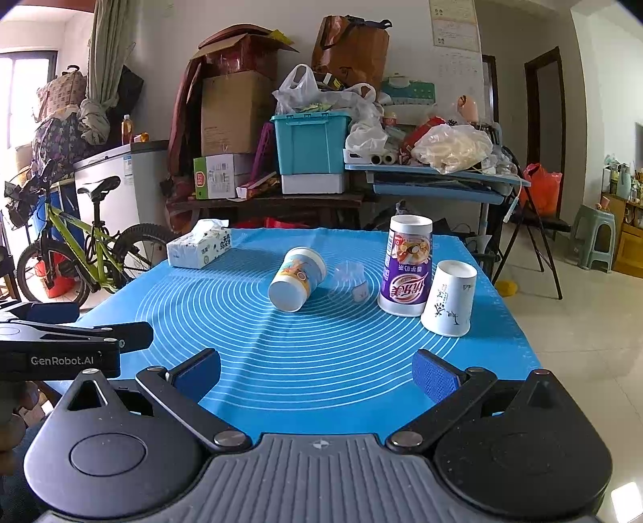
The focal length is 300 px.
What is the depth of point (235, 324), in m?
0.376
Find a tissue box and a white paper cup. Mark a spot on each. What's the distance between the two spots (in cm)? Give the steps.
Tissue box: at (201, 246), depth ≈ 54.6 cm
White paper cup: at (302, 271), depth ≈ 39.9 cm
Offset in the image plane ≈ 21.3 cm
Depth offset = 54.6 − 39.9 = 14.7 cm
Straight-line distance = √(offset in the image plane² + depth offset²) = √(21.3² + 14.7²) = 25.9 cm
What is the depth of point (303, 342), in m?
0.338
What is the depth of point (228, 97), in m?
1.133
